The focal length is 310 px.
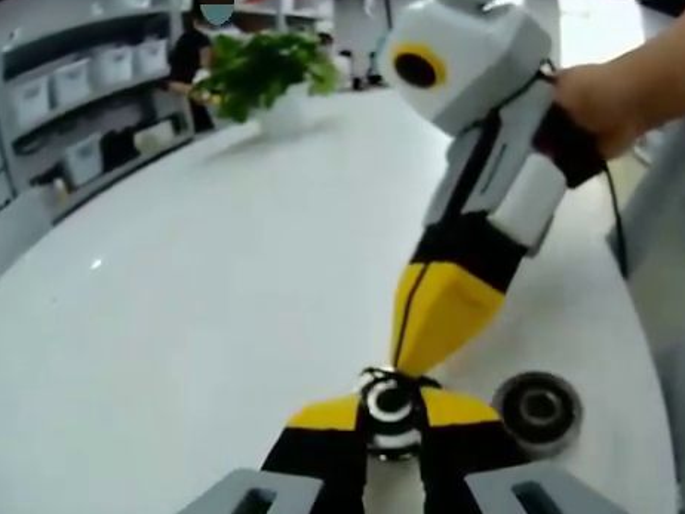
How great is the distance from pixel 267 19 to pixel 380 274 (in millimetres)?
3599

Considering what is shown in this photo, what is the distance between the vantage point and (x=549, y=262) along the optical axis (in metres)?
0.20

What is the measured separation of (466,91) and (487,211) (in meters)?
0.06

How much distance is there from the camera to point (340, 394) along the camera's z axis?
150 mm

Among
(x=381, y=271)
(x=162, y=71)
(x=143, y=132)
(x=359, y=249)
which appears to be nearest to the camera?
(x=381, y=271)

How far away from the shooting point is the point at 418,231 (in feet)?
0.87

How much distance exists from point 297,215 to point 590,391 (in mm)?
303

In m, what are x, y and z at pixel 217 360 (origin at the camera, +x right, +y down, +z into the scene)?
(-0.081, 0.065, 0.182)

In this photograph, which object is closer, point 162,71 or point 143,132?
point 162,71

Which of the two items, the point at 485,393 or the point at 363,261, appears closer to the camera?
the point at 485,393

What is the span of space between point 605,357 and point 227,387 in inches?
8.49

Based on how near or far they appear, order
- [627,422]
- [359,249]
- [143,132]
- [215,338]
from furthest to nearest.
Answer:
[143,132] > [359,249] > [215,338] > [627,422]

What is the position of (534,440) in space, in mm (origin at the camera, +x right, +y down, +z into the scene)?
(71, 72, 89)

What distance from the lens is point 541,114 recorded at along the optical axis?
0.324ft

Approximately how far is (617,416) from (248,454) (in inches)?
7.16

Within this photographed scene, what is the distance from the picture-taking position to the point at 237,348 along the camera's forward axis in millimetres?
189

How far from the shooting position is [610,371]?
0.12 m

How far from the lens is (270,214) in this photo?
35.2 centimetres

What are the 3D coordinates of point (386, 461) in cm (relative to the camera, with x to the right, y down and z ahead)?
(1.6, 8.9, 11.6)

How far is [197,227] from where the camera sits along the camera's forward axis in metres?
0.36

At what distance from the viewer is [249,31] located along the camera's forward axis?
9.037 ft

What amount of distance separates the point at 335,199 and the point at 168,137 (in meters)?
2.40

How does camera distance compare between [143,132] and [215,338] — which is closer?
[215,338]
